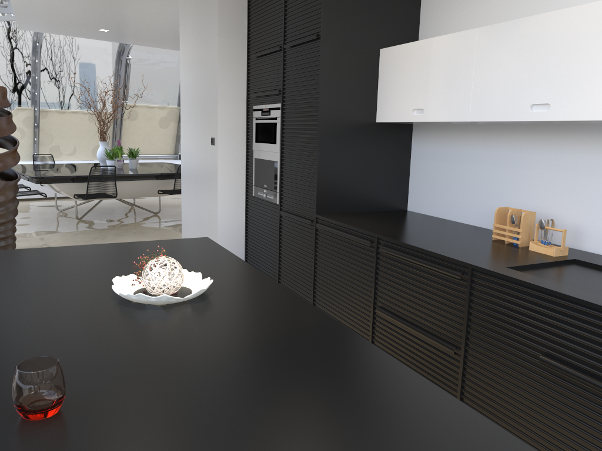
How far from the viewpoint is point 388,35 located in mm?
3744

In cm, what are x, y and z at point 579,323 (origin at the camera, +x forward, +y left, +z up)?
(193, -103, -36)

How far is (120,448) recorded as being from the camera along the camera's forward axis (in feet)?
3.09

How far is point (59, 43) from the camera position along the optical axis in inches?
381

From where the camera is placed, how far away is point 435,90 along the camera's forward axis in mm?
3237

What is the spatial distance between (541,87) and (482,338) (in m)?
1.26

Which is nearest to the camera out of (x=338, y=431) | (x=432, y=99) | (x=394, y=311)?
(x=338, y=431)

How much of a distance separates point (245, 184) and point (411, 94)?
202cm

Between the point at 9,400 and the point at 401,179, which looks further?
the point at 401,179

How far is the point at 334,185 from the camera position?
375 centimetres

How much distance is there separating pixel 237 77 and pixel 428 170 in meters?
2.00

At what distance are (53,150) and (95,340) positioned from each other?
33.4 feet

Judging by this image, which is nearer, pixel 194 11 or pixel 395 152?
pixel 395 152

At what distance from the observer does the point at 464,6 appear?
3.44m

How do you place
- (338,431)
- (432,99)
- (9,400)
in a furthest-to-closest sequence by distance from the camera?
1. (432,99)
2. (9,400)
3. (338,431)

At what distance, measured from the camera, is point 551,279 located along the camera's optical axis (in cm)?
225

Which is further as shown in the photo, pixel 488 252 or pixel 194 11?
pixel 194 11

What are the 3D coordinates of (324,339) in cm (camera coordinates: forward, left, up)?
(147, -7, -32)

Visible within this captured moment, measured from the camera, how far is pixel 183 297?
5.90 ft

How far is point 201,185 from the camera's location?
5365mm

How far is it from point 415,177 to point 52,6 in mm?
5339

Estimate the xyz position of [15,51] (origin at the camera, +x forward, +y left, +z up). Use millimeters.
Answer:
(9338, 5112, 3122)

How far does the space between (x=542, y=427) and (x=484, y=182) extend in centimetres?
168
